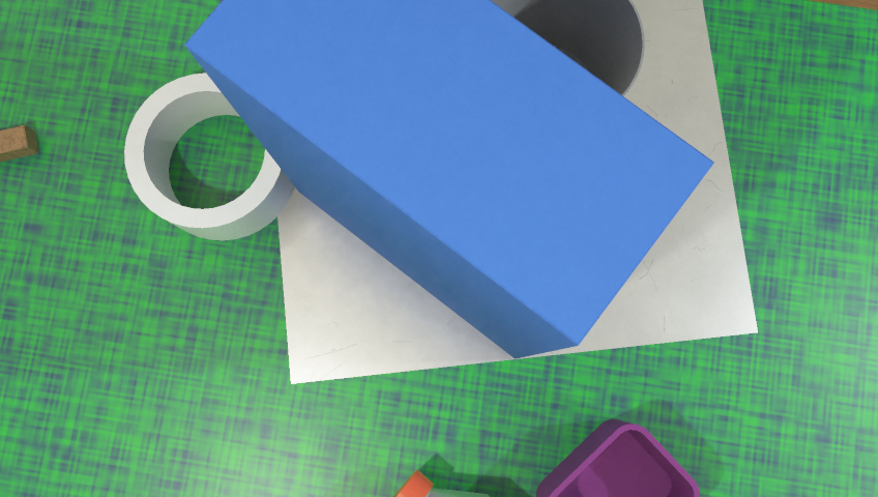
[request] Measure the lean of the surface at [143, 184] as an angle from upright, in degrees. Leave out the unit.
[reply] 90
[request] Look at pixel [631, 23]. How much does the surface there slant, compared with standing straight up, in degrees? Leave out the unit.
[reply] 1
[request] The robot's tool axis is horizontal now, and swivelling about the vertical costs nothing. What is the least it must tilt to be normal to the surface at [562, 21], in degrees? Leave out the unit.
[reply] 2
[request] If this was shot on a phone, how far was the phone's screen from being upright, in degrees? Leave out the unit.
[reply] 81
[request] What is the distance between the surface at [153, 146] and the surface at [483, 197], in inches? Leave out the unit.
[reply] 12
